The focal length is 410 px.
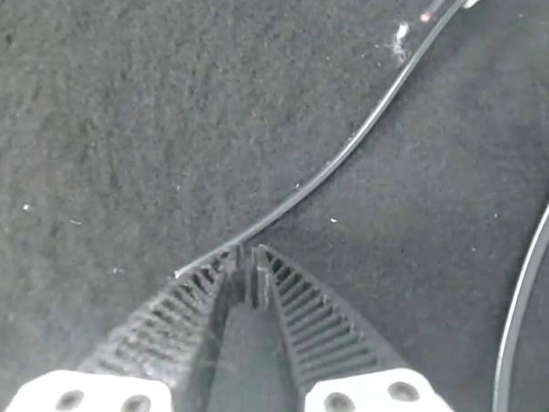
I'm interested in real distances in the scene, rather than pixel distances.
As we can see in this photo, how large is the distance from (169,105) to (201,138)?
0.02 m

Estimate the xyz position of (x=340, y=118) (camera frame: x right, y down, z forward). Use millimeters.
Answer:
(23, -30, 140)

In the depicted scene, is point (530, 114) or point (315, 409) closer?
point (315, 409)

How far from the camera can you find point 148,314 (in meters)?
0.10

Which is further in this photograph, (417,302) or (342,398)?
(417,302)

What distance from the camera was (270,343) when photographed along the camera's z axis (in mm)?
131

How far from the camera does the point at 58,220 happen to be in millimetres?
141

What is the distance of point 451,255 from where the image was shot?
138mm

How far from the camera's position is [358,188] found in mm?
140

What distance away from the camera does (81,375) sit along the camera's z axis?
0.08 m

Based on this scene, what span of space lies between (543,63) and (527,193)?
4.5cm

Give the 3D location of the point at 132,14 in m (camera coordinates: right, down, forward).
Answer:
(-0.050, -0.067, 0.144)

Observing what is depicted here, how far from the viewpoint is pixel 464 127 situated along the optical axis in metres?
0.14

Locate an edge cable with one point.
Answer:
[528, 287]

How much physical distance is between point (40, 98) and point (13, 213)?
0.134 ft

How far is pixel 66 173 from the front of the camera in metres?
0.14

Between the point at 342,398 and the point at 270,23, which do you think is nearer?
the point at 342,398

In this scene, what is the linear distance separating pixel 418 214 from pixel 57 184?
12.4 centimetres
